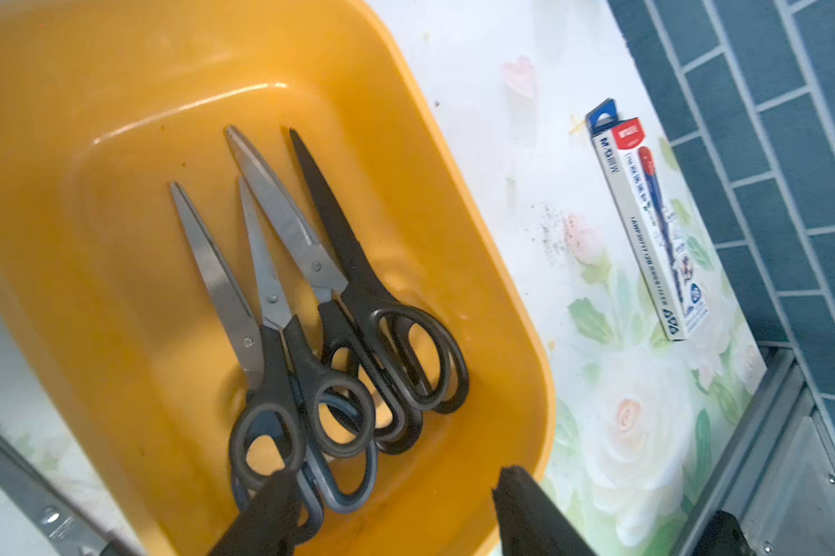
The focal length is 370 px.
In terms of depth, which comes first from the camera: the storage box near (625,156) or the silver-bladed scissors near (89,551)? silver-bladed scissors
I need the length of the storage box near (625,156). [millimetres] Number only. 203
